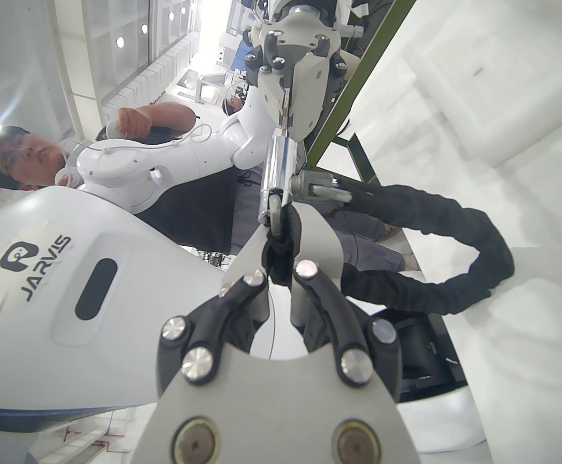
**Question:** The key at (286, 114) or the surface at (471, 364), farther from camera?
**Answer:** Probably the surface at (471, 364).

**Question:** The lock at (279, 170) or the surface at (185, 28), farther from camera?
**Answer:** Probably the surface at (185, 28).

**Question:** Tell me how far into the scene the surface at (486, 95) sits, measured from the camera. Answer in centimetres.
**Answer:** The depth is 23.2 cm.

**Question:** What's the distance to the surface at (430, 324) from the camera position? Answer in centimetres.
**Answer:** The camera is 77.4 cm from the surface at (430, 324).

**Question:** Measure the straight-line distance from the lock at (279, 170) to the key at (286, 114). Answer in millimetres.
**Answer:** The distance is about 58 mm.

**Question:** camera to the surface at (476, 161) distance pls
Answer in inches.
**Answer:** Its depth is about 9.8 in.

